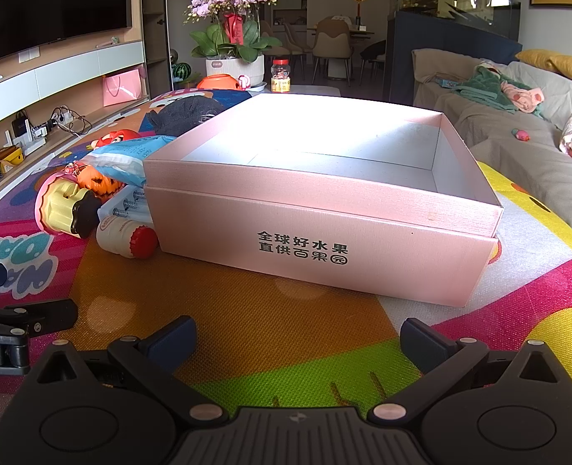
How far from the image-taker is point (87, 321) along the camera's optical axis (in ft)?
0.496

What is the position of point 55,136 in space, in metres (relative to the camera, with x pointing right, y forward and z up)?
(-1.471, 1.512, 0.625)

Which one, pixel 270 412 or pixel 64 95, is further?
pixel 64 95

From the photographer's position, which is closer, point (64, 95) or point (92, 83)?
point (64, 95)

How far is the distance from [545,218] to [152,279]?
13.27 inches

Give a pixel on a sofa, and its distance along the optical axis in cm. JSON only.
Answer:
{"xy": [544, 131], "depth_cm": 83.2}

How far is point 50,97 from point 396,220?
2292 mm

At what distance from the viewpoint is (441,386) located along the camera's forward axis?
0.197 feet

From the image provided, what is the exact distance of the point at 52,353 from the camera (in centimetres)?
6.7

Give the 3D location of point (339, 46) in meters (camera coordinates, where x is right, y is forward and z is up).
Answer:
(0.596, 3.096, 2.148)

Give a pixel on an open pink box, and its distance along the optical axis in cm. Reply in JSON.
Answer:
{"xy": [314, 232], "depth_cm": 15.5}

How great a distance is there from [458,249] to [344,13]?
17.015 feet

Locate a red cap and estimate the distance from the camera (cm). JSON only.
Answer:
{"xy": [144, 242], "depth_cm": 18.5}

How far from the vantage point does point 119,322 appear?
152mm

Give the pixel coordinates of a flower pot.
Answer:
[233,68]

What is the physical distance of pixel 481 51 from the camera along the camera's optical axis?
4.835 feet

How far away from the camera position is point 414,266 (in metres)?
0.147

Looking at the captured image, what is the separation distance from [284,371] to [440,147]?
239mm

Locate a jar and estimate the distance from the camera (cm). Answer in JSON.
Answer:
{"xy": [280, 75], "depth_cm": 115.9}

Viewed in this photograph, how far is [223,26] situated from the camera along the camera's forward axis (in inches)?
41.31

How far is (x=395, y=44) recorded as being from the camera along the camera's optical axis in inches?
65.83

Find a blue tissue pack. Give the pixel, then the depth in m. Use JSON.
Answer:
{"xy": [126, 157], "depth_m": 0.212}

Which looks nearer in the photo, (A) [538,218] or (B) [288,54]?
(A) [538,218]
